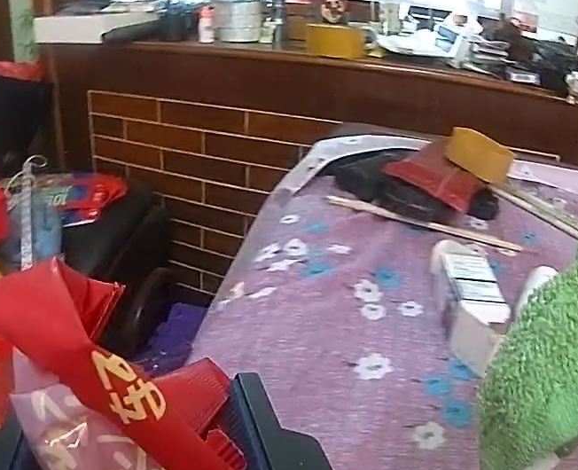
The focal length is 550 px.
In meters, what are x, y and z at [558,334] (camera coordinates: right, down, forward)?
(0.073, 0.025, 0.130)

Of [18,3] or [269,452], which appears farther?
[18,3]

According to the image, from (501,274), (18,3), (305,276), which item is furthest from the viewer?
(18,3)

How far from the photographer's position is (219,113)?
102.0 centimetres

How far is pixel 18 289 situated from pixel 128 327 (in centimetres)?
96.4

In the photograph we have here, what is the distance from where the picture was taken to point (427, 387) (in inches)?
12.22

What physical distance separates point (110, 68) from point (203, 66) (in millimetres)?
229

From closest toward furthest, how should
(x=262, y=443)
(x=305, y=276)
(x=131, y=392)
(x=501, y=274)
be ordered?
(x=131, y=392)
(x=262, y=443)
(x=305, y=276)
(x=501, y=274)

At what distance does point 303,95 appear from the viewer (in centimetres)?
95.5

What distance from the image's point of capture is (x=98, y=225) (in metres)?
0.942

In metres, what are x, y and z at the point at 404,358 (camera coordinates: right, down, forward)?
(0.075, 0.075, 0.332)

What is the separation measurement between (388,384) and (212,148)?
817 millimetres

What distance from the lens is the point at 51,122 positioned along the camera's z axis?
3.935 ft

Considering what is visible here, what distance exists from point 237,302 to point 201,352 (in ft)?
0.189

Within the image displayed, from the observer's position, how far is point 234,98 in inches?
39.28

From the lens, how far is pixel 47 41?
104.7cm

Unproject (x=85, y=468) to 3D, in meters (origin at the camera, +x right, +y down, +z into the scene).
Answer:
(-0.029, 0.035, 0.072)

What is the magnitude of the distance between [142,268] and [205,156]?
0.256 m

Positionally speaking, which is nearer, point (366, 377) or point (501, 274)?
point (366, 377)

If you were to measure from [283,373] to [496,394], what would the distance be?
0.177 metres

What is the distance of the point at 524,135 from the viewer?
2.905 ft

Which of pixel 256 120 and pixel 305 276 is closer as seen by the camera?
pixel 305 276

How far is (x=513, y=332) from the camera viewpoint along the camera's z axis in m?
0.141
